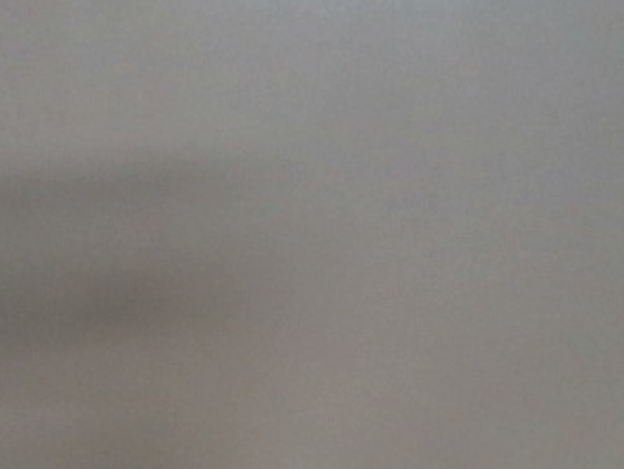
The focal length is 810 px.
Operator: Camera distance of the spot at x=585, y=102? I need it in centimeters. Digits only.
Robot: 64.3
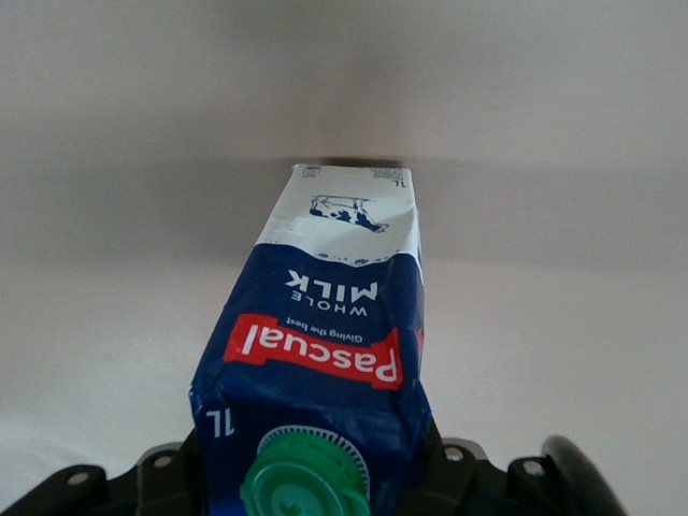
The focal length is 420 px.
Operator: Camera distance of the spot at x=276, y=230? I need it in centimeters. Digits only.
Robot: 18.0
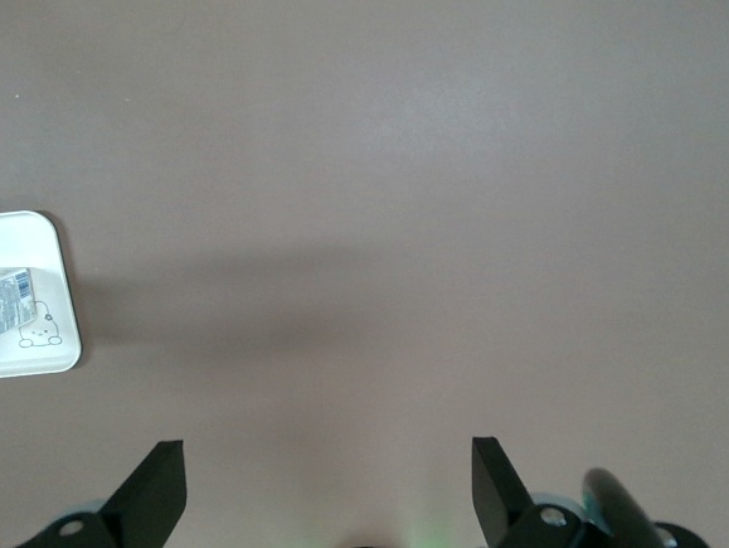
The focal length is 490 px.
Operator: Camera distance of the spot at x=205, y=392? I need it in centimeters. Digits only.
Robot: 67.6
